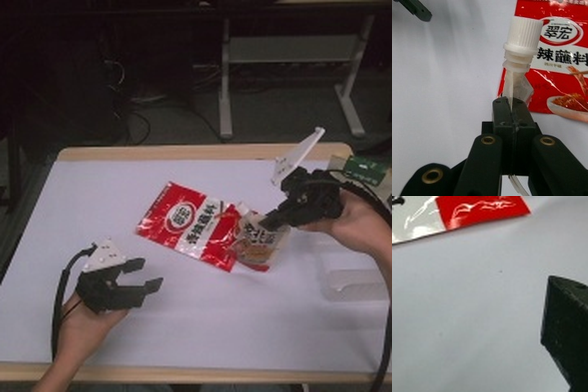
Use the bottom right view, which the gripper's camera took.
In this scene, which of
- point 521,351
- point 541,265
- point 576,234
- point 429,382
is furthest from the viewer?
point 576,234

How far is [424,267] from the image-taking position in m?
0.204

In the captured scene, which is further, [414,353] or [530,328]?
[530,328]

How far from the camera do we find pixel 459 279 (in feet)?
0.669

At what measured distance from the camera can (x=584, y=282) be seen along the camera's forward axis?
0.224 m

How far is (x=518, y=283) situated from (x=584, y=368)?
12.8 cm

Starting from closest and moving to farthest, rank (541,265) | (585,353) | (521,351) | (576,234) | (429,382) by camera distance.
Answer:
1. (585,353)
2. (429,382)
3. (521,351)
4. (541,265)
5. (576,234)

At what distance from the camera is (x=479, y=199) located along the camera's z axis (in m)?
0.233

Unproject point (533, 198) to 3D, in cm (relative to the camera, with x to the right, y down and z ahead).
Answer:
(3.3, -7.4, 26.3)

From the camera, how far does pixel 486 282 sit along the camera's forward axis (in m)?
0.207

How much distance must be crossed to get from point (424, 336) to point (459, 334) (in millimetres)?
19

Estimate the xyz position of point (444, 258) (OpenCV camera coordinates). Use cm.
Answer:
(-2.9, -2.3, 21.1)

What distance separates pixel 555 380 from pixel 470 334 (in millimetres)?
49

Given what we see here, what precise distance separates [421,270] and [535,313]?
72 millimetres

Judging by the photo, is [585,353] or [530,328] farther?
[530,328]

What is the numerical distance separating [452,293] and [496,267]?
0.036 m

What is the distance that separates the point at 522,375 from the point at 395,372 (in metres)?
0.065

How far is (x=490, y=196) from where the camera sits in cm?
23.7

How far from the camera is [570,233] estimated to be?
0.248m

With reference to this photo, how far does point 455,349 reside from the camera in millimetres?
177

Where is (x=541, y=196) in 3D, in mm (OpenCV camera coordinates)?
(39, -76, 266)

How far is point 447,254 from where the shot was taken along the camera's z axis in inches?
8.37

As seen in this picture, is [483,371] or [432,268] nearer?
[483,371]
